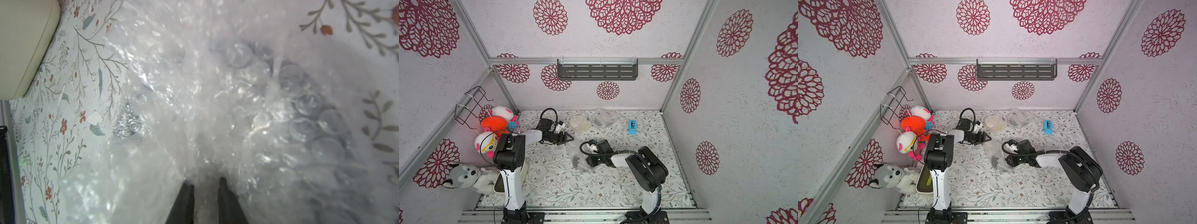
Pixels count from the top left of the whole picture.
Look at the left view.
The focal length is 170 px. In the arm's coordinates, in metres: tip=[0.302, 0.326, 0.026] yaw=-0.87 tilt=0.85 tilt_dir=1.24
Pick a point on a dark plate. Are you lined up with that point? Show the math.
Dark plate: pixel (308, 106)
Going straight down, the gripper lands at: (209, 188)
Error right in the picture: about 0.053 m
Error up in the picture: about 0.041 m
Picture right, in the arm's axes = (cos(yaw), sin(yaw)) = (cos(-0.87), sin(-0.87)) = (0.645, -0.764)
Picture up, in the arm's axes = (-sin(yaw), cos(yaw)) = (0.764, 0.645)
Move = error right * picture right + error up * picture up = 0.053 * (0.645, -0.764) + 0.041 * (0.764, 0.645) = (0.066, -0.014) m
Target = tip + move = (0.302, 0.326) + (0.066, -0.014) = (0.368, 0.312) m
Distance to move = sqrt(0.066^2 + (-0.014)^2) = 0.067 m
Lined up (within 0.02 m)? 0.067 >= 0.02, so no
